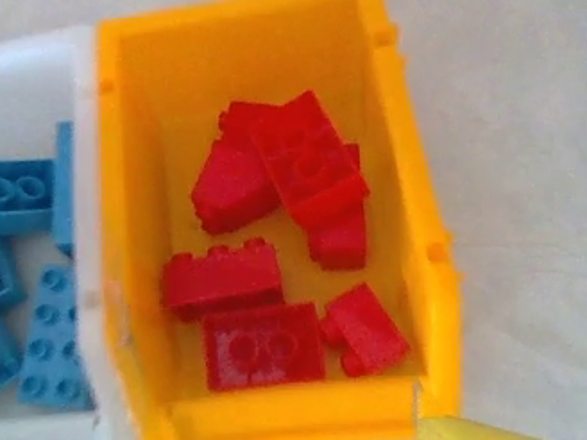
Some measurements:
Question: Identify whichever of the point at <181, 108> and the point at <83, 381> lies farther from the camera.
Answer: the point at <181, 108>

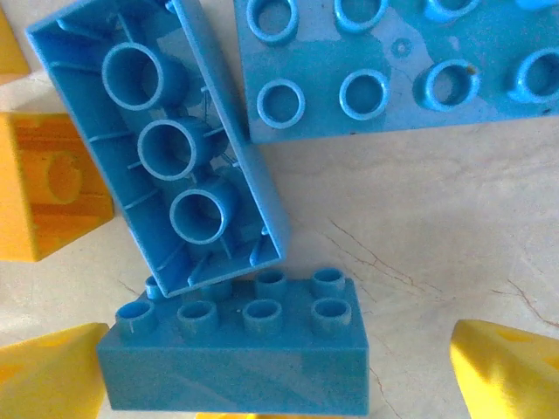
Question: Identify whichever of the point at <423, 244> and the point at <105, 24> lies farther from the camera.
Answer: the point at <423, 244>

